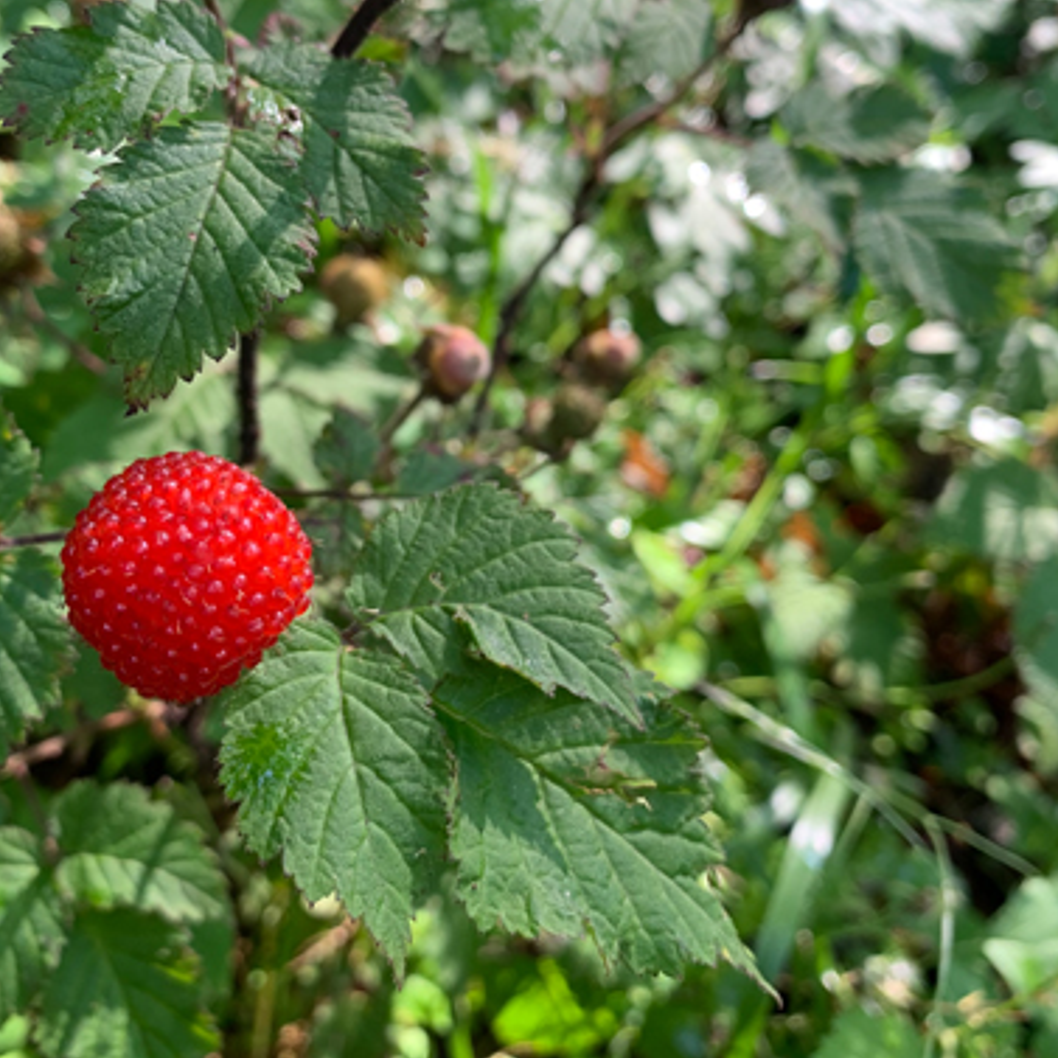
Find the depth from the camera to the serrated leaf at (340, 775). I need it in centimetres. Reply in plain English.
The serrated leaf at (340, 775) is at a depth of 14.2 cm.
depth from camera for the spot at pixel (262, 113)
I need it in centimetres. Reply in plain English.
The range from the camera to the spot at pixel (262, 113) is 14.6 cm.
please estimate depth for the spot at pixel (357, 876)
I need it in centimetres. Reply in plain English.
The photo places the spot at pixel (357, 876) at a depth of 13.8 cm.
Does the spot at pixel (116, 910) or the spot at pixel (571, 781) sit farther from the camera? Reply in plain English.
Of the spot at pixel (116, 910) and the spot at pixel (571, 781), the one farther from the camera is the spot at pixel (116, 910).
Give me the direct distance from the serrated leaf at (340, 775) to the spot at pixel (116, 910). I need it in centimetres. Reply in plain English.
The real-world distance between the serrated leaf at (340, 775) and the spot at pixel (116, 910) is approximately 6.2 cm.
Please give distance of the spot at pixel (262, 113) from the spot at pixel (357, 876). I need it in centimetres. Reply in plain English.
The real-world distance between the spot at pixel (262, 113) and the spot at pixel (357, 876) is approximately 7.0 cm.
